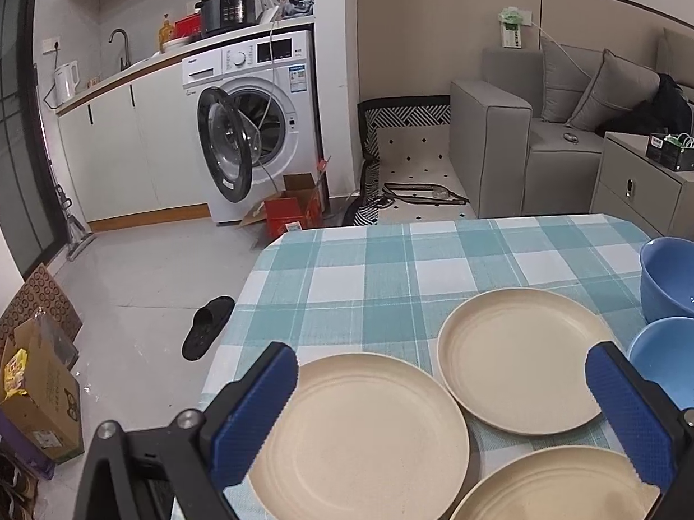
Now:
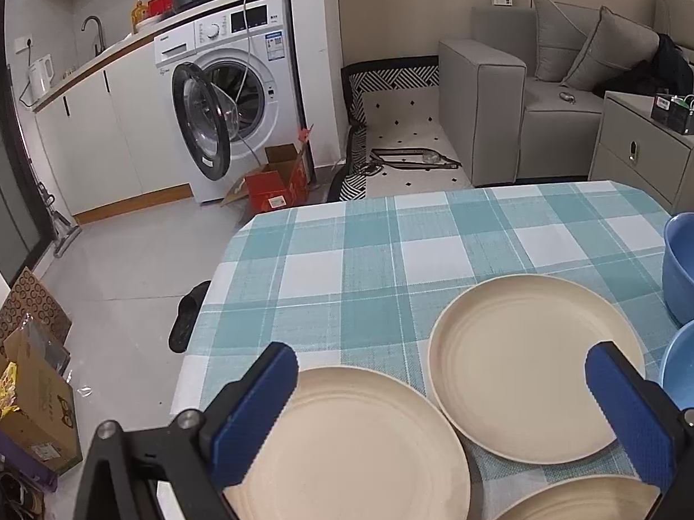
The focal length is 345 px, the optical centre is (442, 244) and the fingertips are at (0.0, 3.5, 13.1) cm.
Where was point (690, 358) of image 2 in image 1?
[654, 352]
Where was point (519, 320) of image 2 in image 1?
[515, 325]
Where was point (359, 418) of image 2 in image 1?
[376, 397]
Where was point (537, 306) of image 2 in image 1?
[531, 314]
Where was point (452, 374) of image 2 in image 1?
[457, 365]
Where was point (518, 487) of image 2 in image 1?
[510, 455]
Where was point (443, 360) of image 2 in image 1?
[449, 354]
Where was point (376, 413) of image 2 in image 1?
[391, 393]
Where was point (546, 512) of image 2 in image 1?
[533, 479]
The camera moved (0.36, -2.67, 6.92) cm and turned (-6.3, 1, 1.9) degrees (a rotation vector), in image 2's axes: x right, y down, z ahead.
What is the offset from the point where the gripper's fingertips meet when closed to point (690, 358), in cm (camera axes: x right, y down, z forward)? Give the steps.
Same point in image 1: (654, 352)
Lens distortion: too large to triangulate
Depth by eye ≈ 22.9 cm
Right of the camera ≈ 21.5 cm
Down from the camera ≈ 10.0 cm
From the fingertips = (right, down, depth) - fingertips = (21.5, 10.0, 22.9) - (0.0, 3.5, 13.1) = (21.5, 6.5, 9.8) cm
If I closed now, would that point be between the fingertips? no
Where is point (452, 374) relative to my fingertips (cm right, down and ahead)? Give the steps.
Same point in image 1: (457, 365)
Lens distortion: small
Without the rotation = (457, 365) rotated by (6.3, -1, -1.9) degrees = (454, 323)
Parallax in y = 323 - 374 = -51 px
Pixels from centre = 323 - 244 = 79 px
Depth = (focal length × move down - pixels from centre × move ahead) / parallax = (345 × (-2.67) - 79 × 6.92) / (-51) = (-921.15 - 546.68) / (-51) = -1467.83 / (-51) = 28.8 cm
Right of the camera ≈ 0.9 cm
Down from the camera ≈ 11.5 cm
From the fingertips = (right, down, depth) - fingertips = (0.9, 11.5, 28.8) - (0.0, 3.5, 13.1) = (0.9, 8.0, 15.7) cm
If I closed now, would that point be between the fingertips? no
